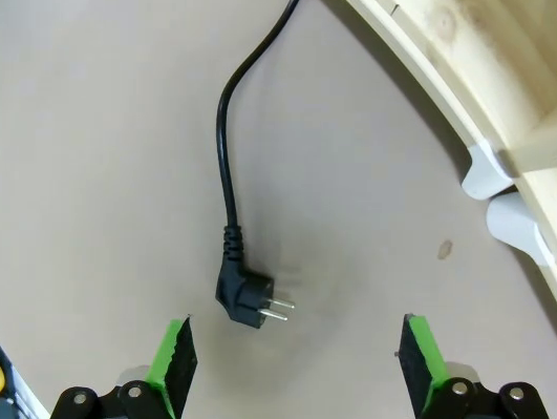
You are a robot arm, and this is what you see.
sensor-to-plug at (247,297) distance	237 mm
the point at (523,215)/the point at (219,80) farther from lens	the point at (219,80)
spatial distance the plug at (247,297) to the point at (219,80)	157 mm
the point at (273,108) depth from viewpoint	270 mm
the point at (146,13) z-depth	272 mm
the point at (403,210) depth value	270 mm
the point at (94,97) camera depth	269 mm
